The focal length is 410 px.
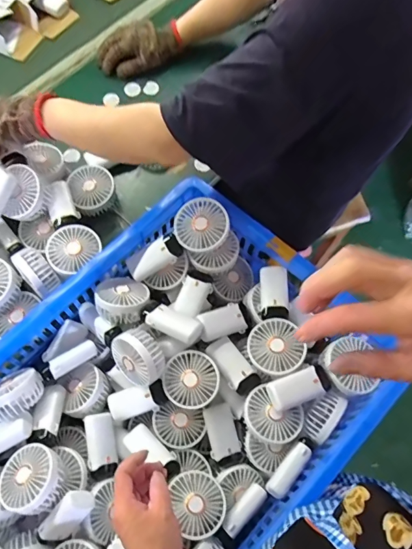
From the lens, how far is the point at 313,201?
777 millimetres

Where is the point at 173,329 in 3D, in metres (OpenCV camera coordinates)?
(-0.050, 0.085, 0.609)

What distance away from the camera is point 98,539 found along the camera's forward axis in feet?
1.746

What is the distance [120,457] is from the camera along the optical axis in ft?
2.025

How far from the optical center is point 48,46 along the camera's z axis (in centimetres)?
89.4

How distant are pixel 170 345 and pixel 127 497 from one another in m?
0.258

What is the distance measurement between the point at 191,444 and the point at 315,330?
0.434 m

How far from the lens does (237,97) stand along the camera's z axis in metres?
0.528

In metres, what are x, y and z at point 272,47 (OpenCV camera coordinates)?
(0.076, -0.264, 0.508)

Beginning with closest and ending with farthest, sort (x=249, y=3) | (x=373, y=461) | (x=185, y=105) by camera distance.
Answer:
(x=185, y=105), (x=249, y=3), (x=373, y=461)

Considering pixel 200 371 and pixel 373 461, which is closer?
pixel 200 371

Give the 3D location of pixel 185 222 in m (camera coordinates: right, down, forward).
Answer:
(-0.035, -0.082, 0.666)

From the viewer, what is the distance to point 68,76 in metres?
0.871

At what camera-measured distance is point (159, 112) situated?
0.547 m

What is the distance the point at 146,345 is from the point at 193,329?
7.5cm

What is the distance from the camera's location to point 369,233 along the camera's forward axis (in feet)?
4.792

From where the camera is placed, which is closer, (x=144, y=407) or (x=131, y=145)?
(x=131, y=145)

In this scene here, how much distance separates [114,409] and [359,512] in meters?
0.446

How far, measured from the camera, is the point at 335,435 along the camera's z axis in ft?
1.977

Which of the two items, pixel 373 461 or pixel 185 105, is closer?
pixel 185 105

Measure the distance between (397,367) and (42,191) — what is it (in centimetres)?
59.2

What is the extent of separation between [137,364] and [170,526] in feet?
0.802

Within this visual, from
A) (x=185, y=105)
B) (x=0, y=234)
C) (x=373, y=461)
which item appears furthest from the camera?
(x=373, y=461)
